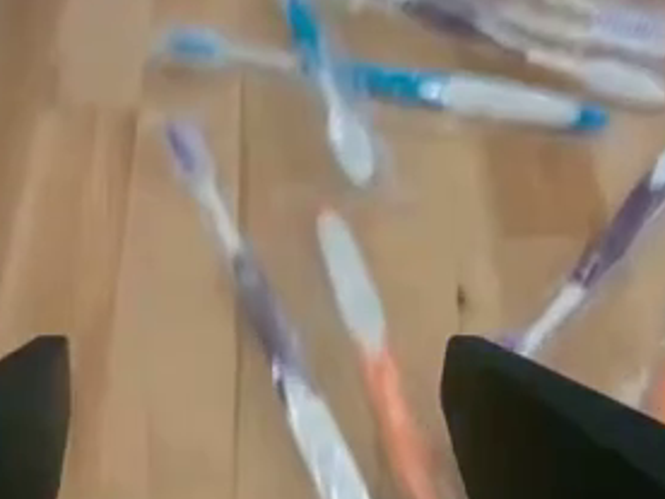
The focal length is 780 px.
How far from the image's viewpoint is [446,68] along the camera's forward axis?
0.337 metres

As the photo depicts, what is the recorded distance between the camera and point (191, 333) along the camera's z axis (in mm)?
268

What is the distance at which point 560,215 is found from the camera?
30.0 cm

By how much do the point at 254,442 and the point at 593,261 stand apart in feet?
0.434

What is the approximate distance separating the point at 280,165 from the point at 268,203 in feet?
0.064

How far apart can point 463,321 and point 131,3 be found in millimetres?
219

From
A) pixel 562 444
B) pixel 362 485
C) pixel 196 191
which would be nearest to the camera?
pixel 562 444

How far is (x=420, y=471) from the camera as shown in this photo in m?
0.243

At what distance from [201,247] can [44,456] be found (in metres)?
0.204

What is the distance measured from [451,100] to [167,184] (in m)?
0.119

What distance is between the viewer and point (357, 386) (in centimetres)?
25.8

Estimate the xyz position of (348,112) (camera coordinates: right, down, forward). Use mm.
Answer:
(5, -55, 316)

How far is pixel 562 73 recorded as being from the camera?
0.334 metres

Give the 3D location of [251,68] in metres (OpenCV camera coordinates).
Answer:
(-0.036, -0.079, 0.338)

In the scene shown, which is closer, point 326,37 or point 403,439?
point 403,439

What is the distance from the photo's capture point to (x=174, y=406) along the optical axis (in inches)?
9.97

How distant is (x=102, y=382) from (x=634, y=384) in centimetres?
17.1

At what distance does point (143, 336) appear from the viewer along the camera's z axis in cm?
26.7

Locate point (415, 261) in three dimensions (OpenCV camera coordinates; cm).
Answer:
(2.8, 0.4, 28.7)

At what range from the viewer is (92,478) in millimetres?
239

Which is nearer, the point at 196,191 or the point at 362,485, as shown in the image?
the point at 362,485

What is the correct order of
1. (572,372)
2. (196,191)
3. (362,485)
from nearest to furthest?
1. (362,485)
2. (572,372)
3. (196,191)
